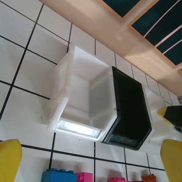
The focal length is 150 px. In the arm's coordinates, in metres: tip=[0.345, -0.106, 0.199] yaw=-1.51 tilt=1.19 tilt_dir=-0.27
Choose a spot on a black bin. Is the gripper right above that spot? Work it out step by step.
Black bin: pixel (131, 113)
Spot straight below the gripper: (7, 173)
Offset right in the picture: about 0.270 m
Offset up in the picture: about 0.165 m
Picture right, in the arm's axes = (cos(yaw), sin(yaw)) = (cos(-1.51), sin(-1.51)) = (0.061, -0.998)
Picture up, in the arm's axes = (-sin(yaw), cos(yaw)) = (0.998, 0.061)
Move = offset right * picture right + offset up * picture up = 0.270 * (0.061, -0.998) + 0.165 * (0.998, 0.061) = (0.181, -0.259) m
New position = tip + move = (0.345, -0.106) + (0.181, -0.259) = (0.526, -0.365) m
Length of the move = sqrt(0.181^2 + (-0.259)^2) = 0.316 m
Lined up (within 0.02 m)? 0.316 >= 0.02, so no
